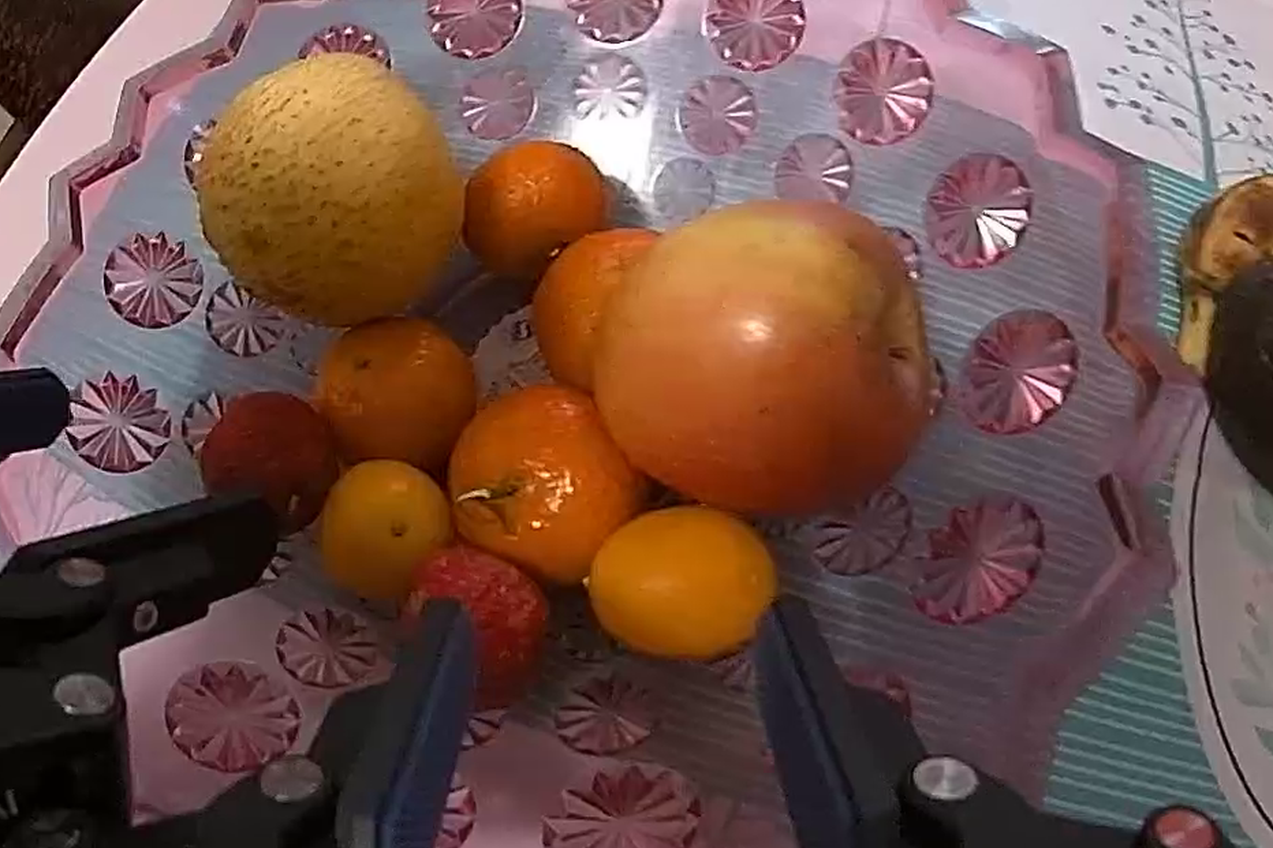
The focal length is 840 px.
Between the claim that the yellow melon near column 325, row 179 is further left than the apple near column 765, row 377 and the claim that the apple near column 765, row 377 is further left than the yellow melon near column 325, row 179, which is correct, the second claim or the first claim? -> The first claim.
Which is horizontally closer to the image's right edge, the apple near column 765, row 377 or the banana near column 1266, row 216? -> The banana.
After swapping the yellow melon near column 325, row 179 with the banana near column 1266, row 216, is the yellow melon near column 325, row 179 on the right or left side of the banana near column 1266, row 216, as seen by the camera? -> Right.
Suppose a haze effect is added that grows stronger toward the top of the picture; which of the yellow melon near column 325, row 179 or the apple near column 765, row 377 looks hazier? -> The yellow melon.
